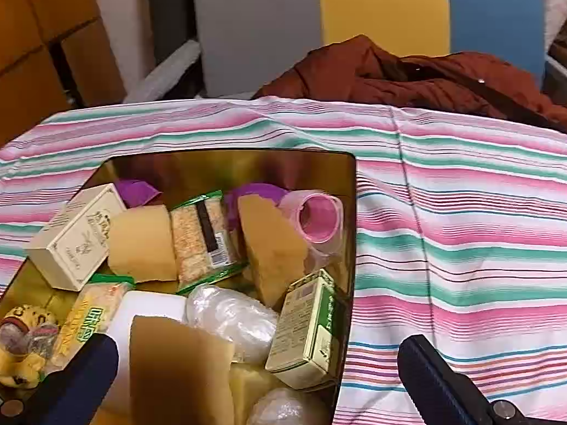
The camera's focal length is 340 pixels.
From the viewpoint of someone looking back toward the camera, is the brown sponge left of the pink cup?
No.
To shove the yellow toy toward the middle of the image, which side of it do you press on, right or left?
Left.
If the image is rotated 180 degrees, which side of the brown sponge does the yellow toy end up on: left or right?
Right.
